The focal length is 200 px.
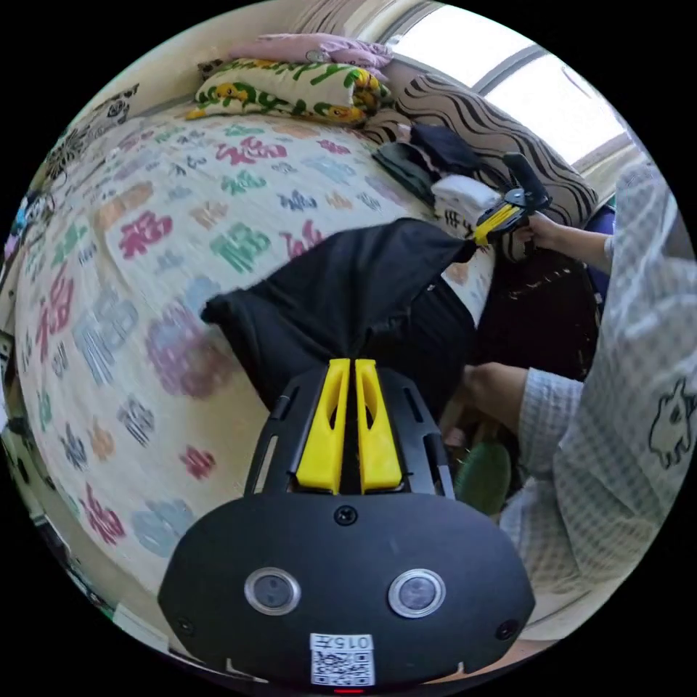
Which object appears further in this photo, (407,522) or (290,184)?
(290,184)

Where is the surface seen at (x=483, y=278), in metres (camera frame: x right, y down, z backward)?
(0.565, -0.332, -0.732)

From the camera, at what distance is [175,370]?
0.276 meters

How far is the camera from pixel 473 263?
712 millimetres

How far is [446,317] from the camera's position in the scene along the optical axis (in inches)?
20.70

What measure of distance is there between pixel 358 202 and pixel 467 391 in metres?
0.724

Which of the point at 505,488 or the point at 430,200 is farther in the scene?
the point at 430,200

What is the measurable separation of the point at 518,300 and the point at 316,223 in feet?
3.090

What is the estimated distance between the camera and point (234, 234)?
363mm

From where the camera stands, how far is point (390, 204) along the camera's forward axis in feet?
1.947

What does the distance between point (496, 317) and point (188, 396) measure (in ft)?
3.996

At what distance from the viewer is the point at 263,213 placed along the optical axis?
39.9cm

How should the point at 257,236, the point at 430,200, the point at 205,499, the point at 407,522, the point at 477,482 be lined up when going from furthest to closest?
the point at 430,200, the point at 477,482, the point at 257,236, the point at 205,499, the point at 407,522

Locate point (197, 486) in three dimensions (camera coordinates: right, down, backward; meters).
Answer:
(-0.268, 0.227, -0.250)

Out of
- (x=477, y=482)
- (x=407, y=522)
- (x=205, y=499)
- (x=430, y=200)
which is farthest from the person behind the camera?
(x=430, y=200)

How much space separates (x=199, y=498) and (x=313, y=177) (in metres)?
0.861

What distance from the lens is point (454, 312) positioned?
0.543 m

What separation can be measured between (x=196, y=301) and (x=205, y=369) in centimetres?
13.2

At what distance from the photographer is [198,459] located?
0.864 ft

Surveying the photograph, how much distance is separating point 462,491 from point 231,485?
59.6 cm

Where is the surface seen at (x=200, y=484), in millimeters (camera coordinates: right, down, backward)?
(-263, 223, -253)

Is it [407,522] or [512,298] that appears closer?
[407,522]

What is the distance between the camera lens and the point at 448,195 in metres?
0.556
